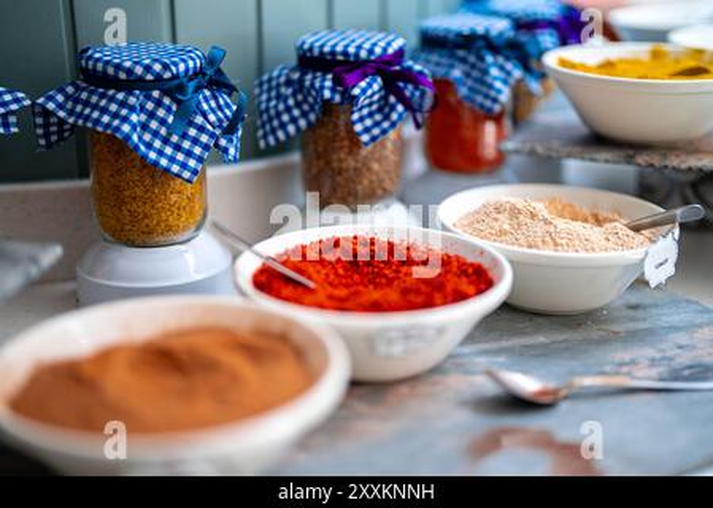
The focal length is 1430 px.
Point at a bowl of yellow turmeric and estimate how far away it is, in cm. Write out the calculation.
Pixel: (637, 89)
Endpoints: (545, 67), (712, 105)
Size in the image = √((712 − 545)² + (105 − 67)²) = 171 px
Real size ≈ 12.8 cm
Distance = focal length × real size ÷ size in the image = 1430 × 12.8 ÷ 171 = 107.0 cm
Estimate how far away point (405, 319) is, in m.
0.79
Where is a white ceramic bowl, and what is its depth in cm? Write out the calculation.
Pixel: (391, 330)
Endpoints: (238, 286), (496, 308)
Size in the image = √((496 − 238)² + (308 − 286)²) = 259 px
Real size ≈ 14.7 cm
Distance = focal length × real size ÷ size in the image = 1430 × 14.7 ÷ 259 = 81.2 cm
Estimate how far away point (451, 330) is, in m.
0.82
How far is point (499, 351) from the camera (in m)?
0.90
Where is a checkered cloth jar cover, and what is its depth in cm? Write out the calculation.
Pixel: (150, 105)
Endpoints: (38, 99), (243, 115)
Size in the image = √((243 − 38)² + (115 − 99)²) = 206 px
Real size ≈ 13.0 cm
Distance = focal length × real size ÷ size in the image = 1430 × 13.0 ÷ 206 = 90.2 cm
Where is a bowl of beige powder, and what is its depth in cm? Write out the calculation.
Pixel: (556, 242)
Endpoints: (439, 210), (642, 264)
Size in the image = √((642 − 439)² + (264 − 210)²) = 210 px
Real size ≈ 13.8 cm
Distance = focal length × real size ÷ size in the image = 1430 × 13.8 ÷ 210 = 94.0 cm
